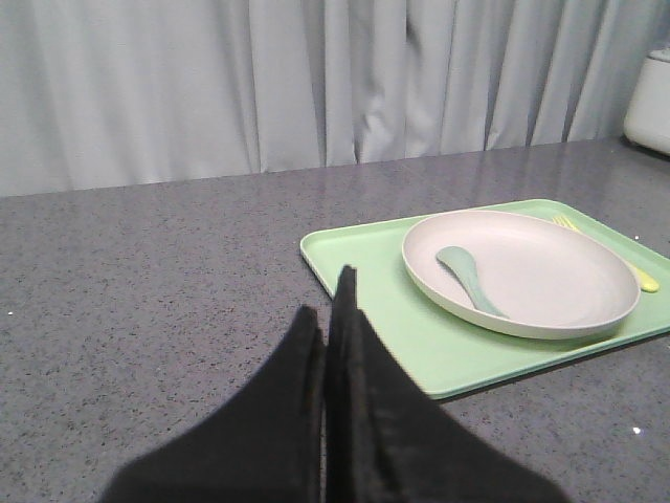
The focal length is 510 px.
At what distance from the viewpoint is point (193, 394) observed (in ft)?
1.25

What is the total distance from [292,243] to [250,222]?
75 mm

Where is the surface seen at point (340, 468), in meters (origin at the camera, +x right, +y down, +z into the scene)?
(0.001, 0.039, 0.083)

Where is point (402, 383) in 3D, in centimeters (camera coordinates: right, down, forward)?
(1.1, 2.6, 8.6)

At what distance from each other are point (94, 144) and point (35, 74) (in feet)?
0.35

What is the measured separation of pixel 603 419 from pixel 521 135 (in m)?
0.69

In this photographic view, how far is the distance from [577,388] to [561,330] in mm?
45

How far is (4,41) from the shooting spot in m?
0.61

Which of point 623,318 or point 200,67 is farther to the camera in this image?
point 200,67

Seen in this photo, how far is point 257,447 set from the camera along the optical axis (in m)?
0.06

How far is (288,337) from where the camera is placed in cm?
10.5

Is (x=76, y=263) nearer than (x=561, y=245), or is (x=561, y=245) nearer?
(x=76, y=263)

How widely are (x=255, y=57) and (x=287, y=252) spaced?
0.30 meters

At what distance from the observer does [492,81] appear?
0.91 meters

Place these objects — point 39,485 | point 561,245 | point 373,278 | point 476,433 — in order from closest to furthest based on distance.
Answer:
point 39,485 < point 476,433 < point 373,278 < point 561,245

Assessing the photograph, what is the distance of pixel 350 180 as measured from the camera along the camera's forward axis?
78.7 cm

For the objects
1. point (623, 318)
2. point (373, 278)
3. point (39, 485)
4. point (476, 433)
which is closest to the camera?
point (39, 485)

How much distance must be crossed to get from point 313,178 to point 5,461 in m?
0.54

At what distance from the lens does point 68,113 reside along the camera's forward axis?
0.67 m

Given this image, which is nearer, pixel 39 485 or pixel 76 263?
pixel 39 485

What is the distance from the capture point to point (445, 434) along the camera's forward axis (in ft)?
0.23

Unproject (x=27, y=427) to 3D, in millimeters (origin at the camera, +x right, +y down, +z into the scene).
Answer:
(-209, 135, 350)

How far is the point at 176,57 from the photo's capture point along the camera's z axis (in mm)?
682
